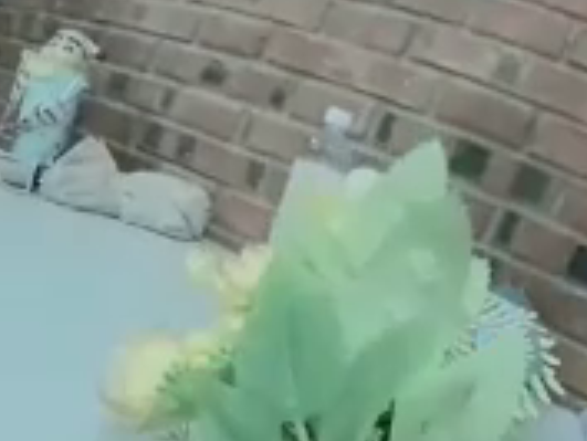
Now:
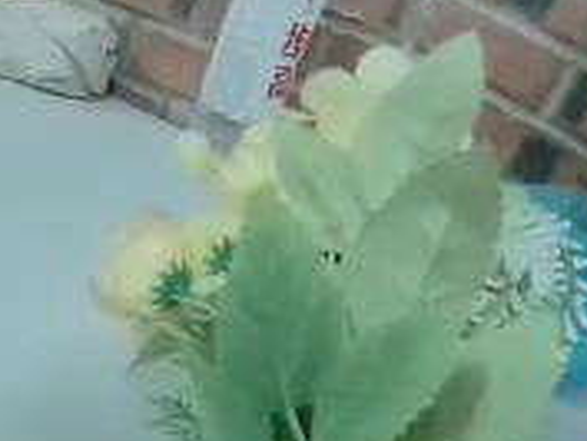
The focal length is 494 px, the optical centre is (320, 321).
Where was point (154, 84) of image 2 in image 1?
[233, 230]
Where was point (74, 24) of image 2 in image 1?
[186, 193]
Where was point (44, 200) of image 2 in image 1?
[197, 304]
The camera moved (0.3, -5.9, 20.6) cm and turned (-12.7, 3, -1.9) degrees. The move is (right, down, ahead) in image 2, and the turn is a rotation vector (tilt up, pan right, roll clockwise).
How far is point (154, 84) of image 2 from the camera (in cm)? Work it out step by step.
Match in image 1: (233, 230)
Lens distortion: too large to triangulate
Depth ≈ 41.5 cm
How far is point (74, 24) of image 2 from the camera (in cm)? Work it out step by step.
Match in image 1: (186, 193)
Lens distortion: too large to triangulate
Depth ≈ 34.3 cm
